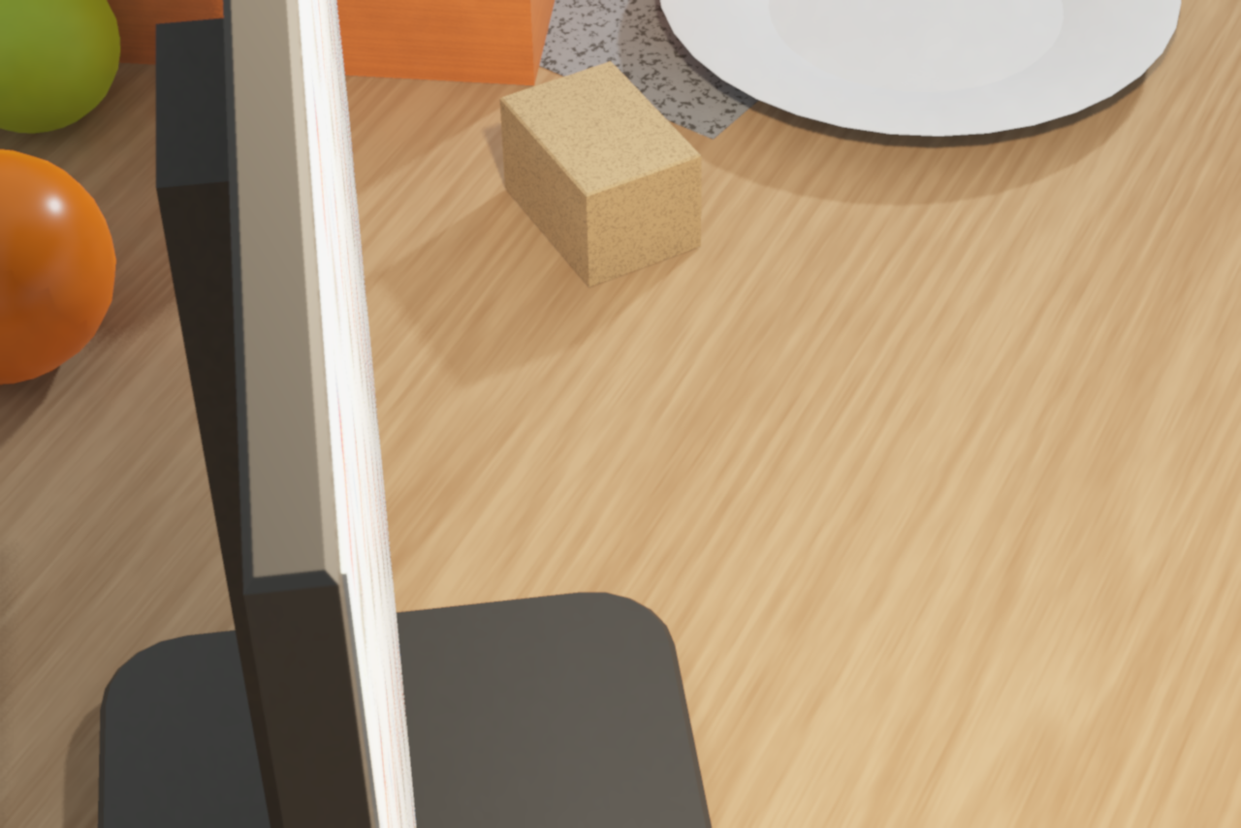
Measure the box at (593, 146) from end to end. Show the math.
Real span ≈ 7.6 cm
Edges: (568, 76), (638, 268)
Span in the image = √((638 − 568)² + (268 − 76)²) = 204 px
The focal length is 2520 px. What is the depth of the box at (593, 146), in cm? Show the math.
Distance from the camera = focal length × real span ÷ span in the image = 2520 × 7.6 ÷ 204 = 93.9 cm
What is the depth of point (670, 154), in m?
0.87
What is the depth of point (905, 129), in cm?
92.2
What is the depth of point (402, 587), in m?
0.78
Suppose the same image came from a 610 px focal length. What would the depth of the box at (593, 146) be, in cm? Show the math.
Distance from the camera = focal length × real span ÷ span in the image = 610 × 7.6 ÷ 204 = 22.7 cm
